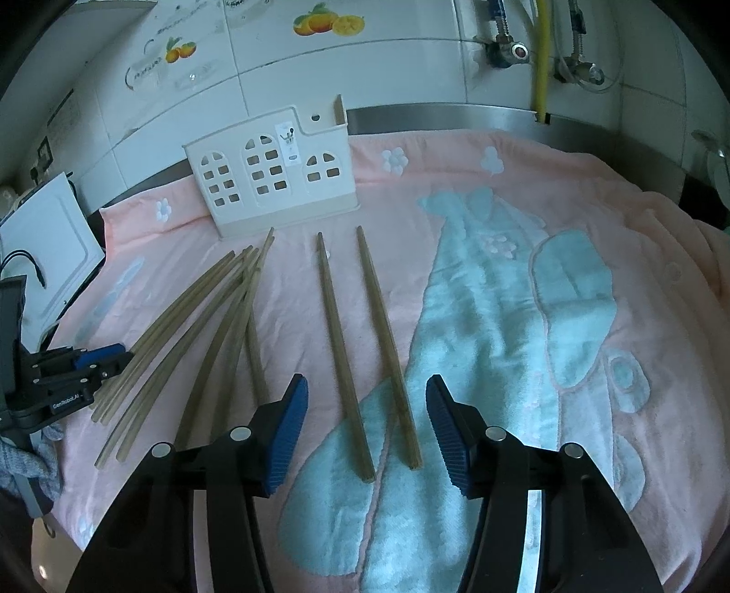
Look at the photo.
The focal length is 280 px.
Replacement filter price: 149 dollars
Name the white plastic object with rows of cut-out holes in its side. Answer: A plastic basket
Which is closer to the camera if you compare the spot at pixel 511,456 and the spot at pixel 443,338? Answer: the spot at pixel 511,456
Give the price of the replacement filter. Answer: The replacement filter costs 149 dollars.
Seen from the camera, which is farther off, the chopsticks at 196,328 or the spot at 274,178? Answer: the spot at 274,178
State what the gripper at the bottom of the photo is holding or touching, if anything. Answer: The gripper's jaws are open and it isn't holding anything.
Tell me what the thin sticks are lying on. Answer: A pink and blue cloth
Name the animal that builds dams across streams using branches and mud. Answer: The beaver
